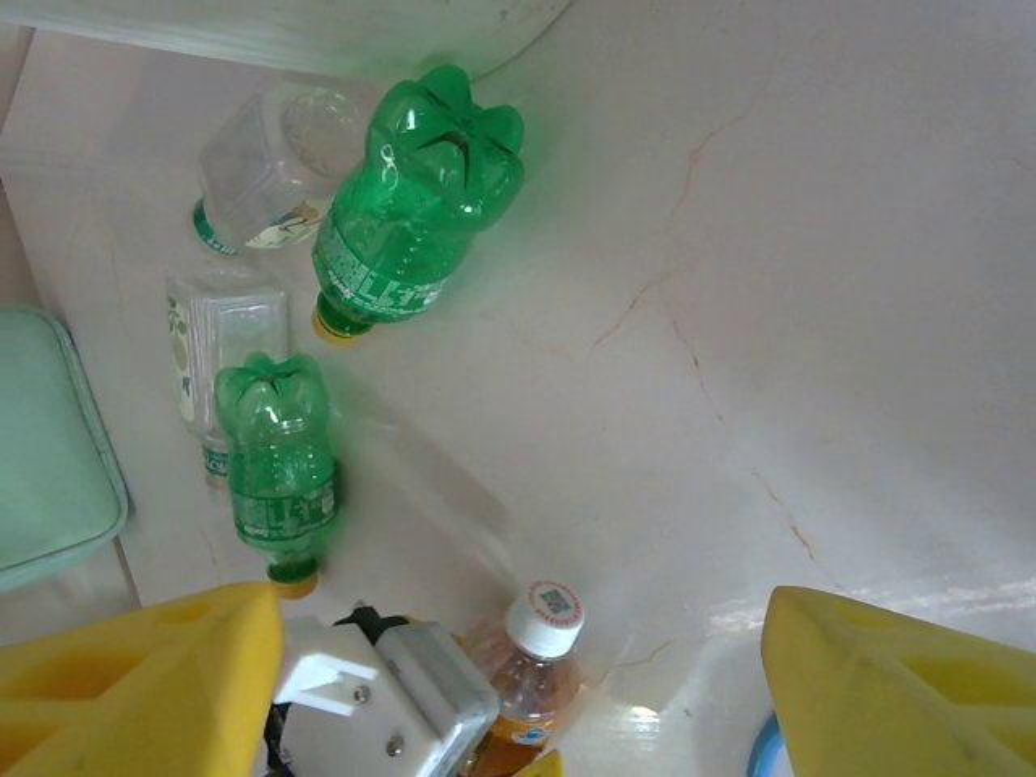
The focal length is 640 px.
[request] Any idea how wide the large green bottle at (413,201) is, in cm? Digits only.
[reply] 5.5
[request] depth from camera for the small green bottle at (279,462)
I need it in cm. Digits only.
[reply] 35.2
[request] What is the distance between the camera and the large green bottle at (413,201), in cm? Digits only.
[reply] 23.9
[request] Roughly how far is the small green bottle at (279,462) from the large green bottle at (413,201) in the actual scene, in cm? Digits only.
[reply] 18.3
